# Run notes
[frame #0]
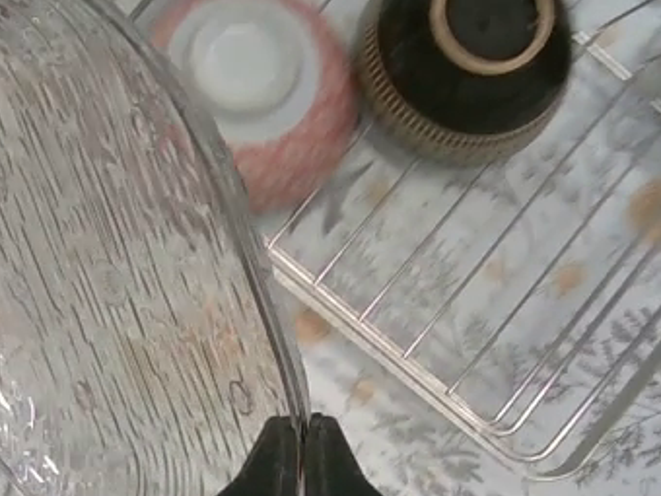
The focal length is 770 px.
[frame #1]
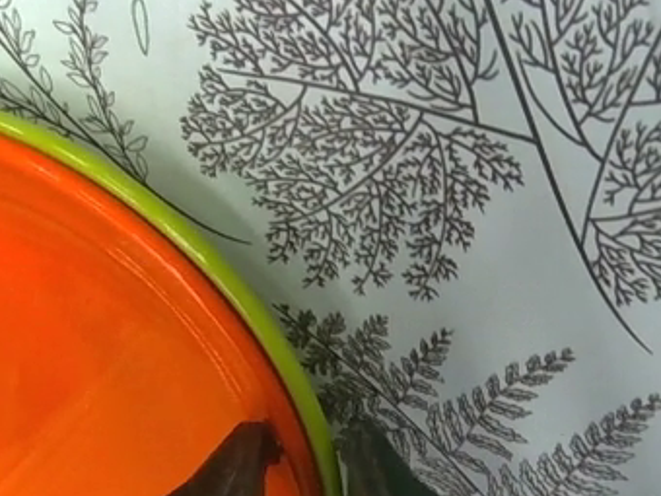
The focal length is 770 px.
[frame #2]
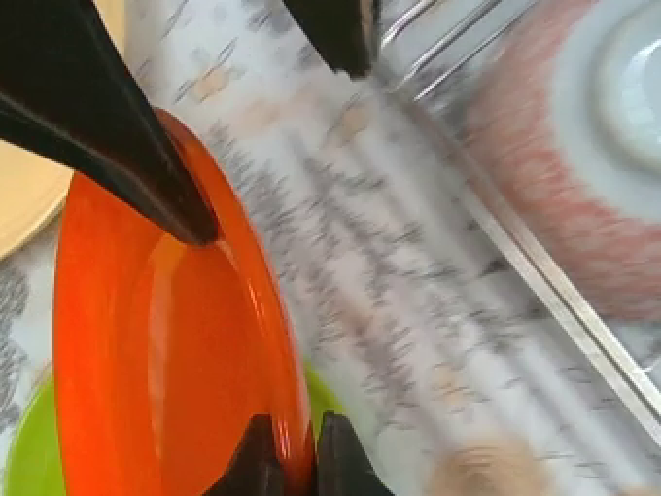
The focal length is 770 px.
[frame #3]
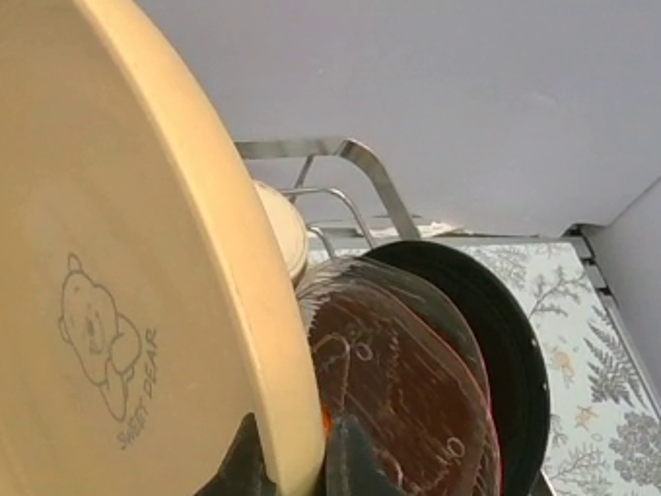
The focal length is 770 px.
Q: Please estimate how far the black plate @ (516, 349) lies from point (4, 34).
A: Just about 234 mm.
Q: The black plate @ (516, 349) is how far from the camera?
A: It's about 324 mm away.
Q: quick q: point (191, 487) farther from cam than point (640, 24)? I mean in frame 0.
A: no
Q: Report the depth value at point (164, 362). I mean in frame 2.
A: The camera is 183 mm from point (164, 362).
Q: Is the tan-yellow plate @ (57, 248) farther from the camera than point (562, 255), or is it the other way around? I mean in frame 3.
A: The more distant is point (562, 255).
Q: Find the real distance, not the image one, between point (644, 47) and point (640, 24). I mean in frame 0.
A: It comes to 14 mm.
